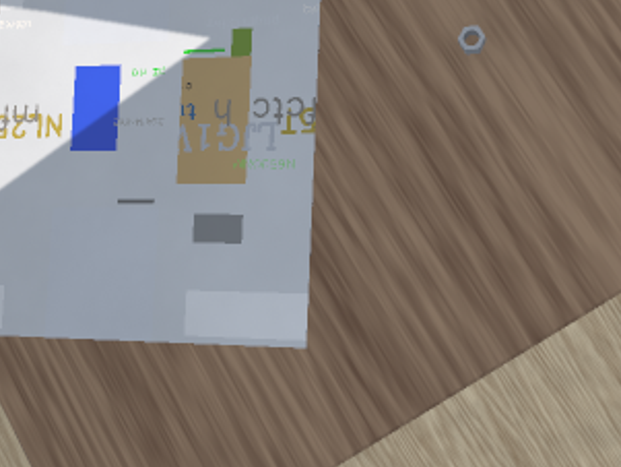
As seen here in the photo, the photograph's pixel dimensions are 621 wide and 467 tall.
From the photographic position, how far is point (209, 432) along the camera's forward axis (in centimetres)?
40.5

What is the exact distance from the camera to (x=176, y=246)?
0.425m

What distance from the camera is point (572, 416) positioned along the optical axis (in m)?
1.106

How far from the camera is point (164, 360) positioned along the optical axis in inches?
16.49

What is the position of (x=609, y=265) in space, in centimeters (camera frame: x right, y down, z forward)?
(15.4, 1.7, 34.6)

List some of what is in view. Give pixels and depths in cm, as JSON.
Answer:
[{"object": "nut", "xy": [471, 32], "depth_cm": 38.1}]

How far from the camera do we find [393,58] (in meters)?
0.397

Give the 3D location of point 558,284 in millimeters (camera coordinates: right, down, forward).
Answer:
(129, 27, 353)

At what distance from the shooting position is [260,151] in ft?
1.363

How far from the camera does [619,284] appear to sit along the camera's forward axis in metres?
0.344

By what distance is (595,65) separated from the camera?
36.1 cm
